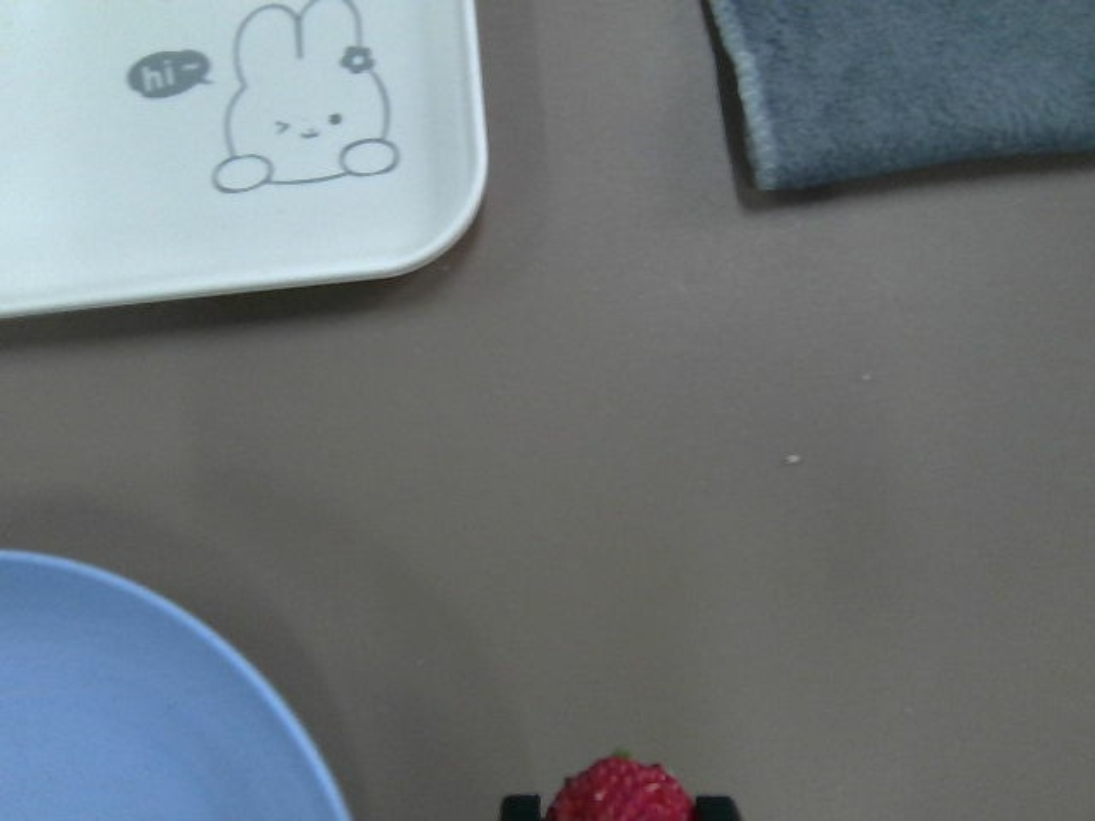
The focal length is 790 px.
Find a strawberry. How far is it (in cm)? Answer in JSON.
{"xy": [621, 787], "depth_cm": 14.7}
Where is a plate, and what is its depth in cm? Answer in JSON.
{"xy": [134, 719], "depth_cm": 22.6}
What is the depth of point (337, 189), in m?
0.246
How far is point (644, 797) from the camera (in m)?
0.145
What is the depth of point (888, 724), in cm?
21.2
